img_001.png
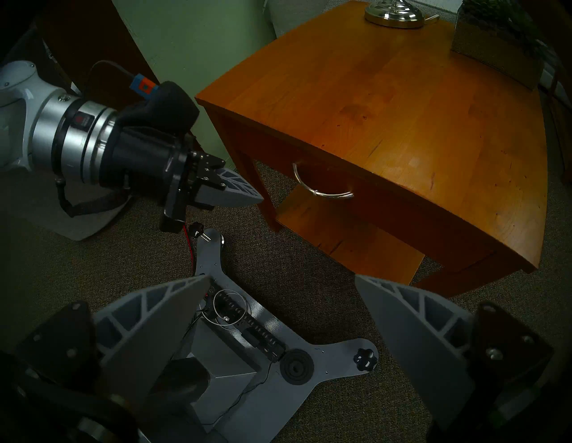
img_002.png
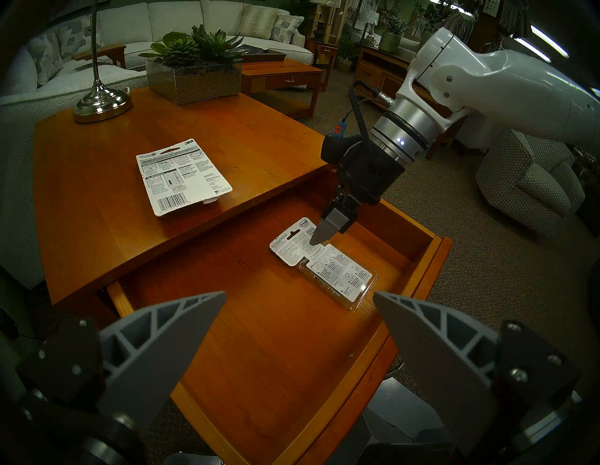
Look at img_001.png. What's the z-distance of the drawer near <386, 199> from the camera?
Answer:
0.265 m
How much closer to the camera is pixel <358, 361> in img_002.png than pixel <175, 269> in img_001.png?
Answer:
0.673 m
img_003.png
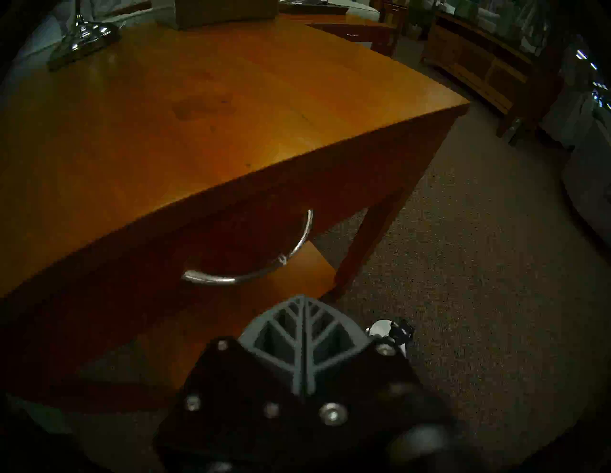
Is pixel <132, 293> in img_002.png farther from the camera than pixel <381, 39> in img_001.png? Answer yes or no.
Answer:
no
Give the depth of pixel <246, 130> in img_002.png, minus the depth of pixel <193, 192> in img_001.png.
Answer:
0.270 m
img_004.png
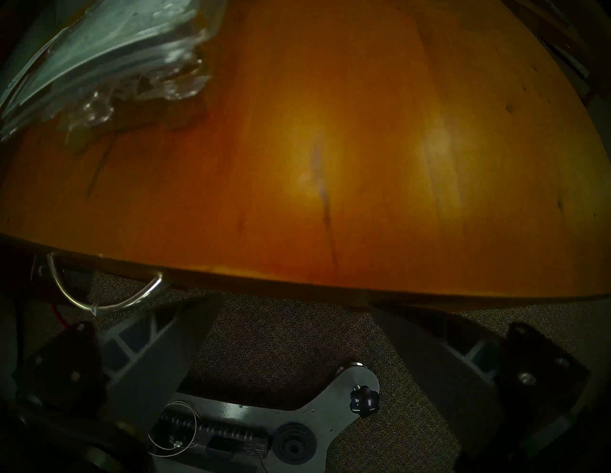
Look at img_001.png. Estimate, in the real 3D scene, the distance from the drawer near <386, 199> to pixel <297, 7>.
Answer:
0.863 m
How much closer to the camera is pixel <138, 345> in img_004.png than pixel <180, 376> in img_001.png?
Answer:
0.369 m
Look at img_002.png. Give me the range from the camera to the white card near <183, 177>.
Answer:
0.302 m
